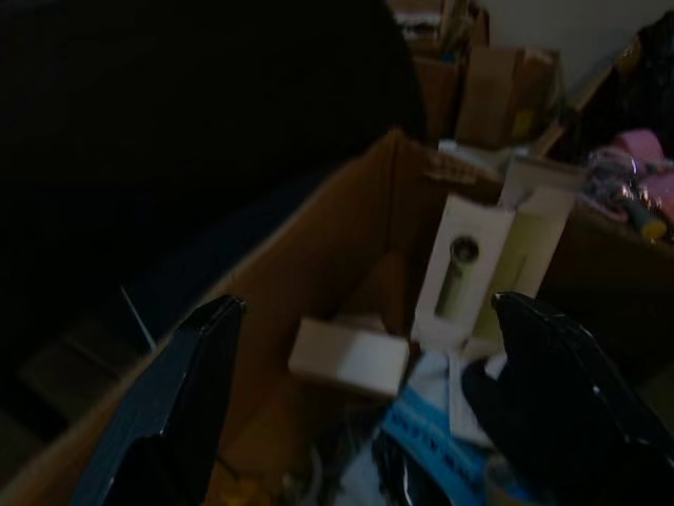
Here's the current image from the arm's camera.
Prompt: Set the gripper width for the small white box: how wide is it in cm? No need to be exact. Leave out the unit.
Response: 5

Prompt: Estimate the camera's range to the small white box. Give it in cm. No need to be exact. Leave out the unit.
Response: 36

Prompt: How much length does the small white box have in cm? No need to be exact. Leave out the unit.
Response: 9

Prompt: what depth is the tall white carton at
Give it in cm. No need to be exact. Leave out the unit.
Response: 35

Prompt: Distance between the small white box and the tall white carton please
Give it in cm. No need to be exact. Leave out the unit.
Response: 13

